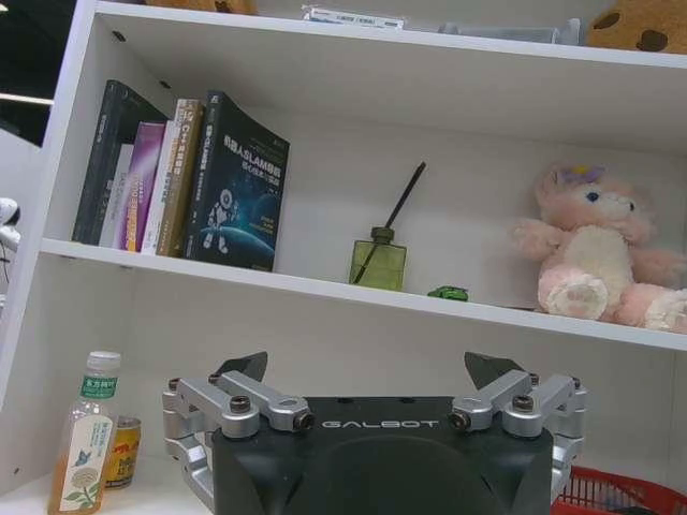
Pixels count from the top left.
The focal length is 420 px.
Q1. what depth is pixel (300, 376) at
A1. 72.7 centimeters

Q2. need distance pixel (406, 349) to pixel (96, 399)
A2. 46.1 centimeters

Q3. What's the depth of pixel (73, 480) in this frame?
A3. 51.5 centimeters

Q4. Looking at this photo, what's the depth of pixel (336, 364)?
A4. 72.5 centimeters

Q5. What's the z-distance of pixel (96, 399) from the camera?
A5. 54.0 centimeters

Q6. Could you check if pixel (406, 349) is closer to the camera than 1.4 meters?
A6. yes

